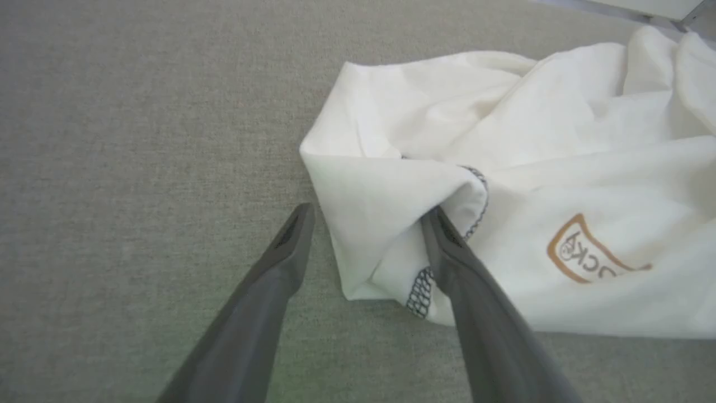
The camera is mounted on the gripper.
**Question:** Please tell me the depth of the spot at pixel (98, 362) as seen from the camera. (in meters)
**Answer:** 0.088 m.

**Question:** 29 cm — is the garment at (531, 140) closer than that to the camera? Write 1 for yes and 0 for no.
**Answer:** 1

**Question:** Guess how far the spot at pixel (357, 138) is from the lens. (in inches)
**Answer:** 4.5 in, roughly.

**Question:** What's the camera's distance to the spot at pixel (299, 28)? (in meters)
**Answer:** The spot at pixel (299, 28) sits about 0.183 m away.

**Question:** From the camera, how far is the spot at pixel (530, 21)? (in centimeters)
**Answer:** Somewhere near 25.2 cm.

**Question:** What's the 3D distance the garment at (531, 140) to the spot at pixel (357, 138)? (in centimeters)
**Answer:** About 8.3 cm, straight-line.

